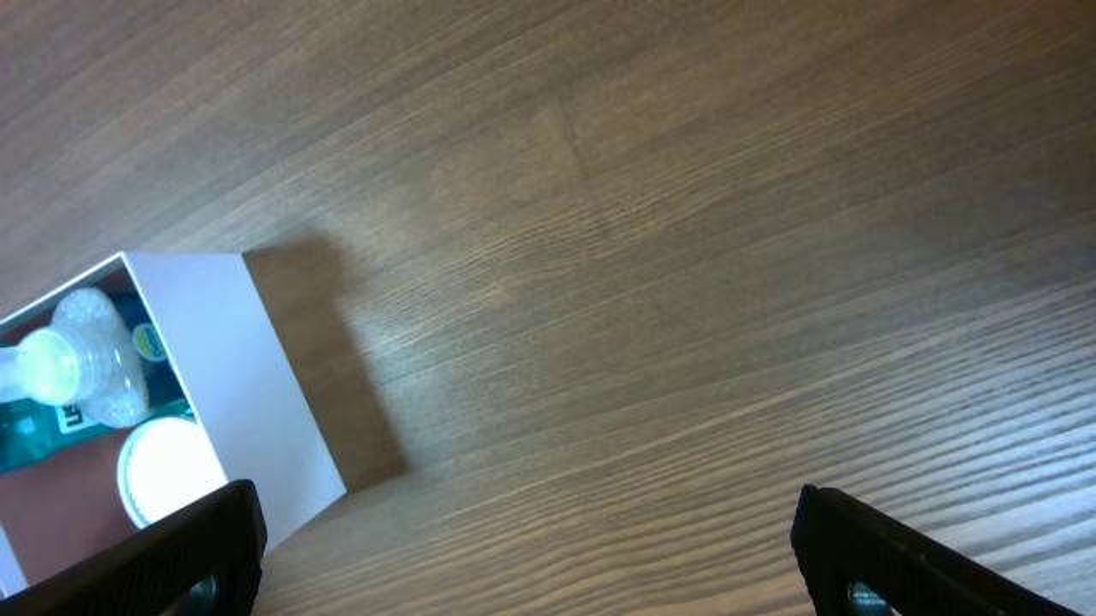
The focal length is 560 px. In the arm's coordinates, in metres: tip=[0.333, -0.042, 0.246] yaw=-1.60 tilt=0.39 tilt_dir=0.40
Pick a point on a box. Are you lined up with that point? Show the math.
Box: at (196, 288)
Where the gripper would land: (614, 332)
Error right in the picture: about -0.261 m
Error up in the picture: about 0.025 m
Picture right, in the arm's axes = (cos(yaw), sin(yaw)) = (cos(-1.60), sin(-1.60)) = (-0.029, -1.000)
Picture up, in the arm's axes = (-sin(yaw), cos(yaw)) = (1.000, -0.029)
Move = error right * picture right + error up * picture up = -0.261 * (-0.029, -1.000) + 0.025 * (1.000, -0.029) = (0.033, 0.260) m
Target = tip + move = (0.333, -0.042) + (0.033, 0.260) = (0.366, 0.218) m
Length of the move = sqrt(0.033^2 + 0.260^2) = 0.262 m
Lined up (within 0.02 m)? 0.262 >= 0.02, so no
